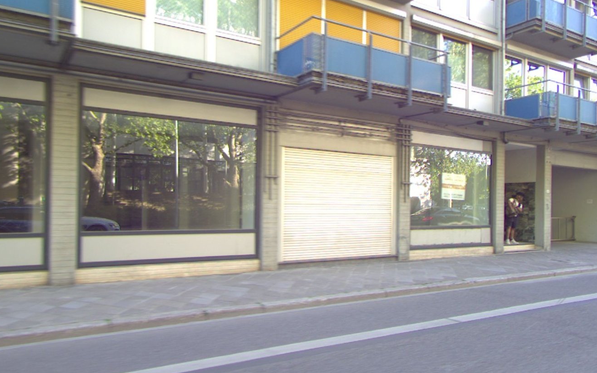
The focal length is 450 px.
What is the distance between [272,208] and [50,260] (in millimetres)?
4356

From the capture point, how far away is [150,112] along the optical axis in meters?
8.22

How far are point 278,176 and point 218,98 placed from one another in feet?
6.74

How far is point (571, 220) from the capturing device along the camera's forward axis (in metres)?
19.7

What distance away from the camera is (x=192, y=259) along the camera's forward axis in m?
8.69

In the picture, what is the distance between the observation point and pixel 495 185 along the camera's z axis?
550 inches

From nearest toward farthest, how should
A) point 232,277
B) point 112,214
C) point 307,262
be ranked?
point 232,277, point 307,262, point 112,214

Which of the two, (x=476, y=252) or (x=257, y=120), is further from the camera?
(x=476, y=252)

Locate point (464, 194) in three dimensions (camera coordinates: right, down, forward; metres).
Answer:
(5.24, 0.27, 14.59)

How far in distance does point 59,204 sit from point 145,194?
31.5 feet

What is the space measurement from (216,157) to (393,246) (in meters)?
5.15

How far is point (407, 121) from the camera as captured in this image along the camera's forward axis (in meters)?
11.9

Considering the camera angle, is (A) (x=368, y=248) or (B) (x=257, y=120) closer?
(B) (x=257, y=120)

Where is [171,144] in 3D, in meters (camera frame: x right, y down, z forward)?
(-4.13, -1.32, 14.29)

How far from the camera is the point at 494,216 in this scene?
1395 cm

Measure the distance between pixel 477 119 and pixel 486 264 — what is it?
375 centimetres

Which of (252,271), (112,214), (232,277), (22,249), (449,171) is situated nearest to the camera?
(22,249)

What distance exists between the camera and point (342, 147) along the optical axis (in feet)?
35.3

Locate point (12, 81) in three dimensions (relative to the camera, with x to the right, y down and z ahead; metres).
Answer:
(-4.63, -1.64, 7.01)

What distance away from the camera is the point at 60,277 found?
7201 mm

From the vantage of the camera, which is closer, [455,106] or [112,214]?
[455,106]

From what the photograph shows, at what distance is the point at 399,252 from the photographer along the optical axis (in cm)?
1168

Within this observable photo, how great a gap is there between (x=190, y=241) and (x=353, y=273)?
3.32 meters
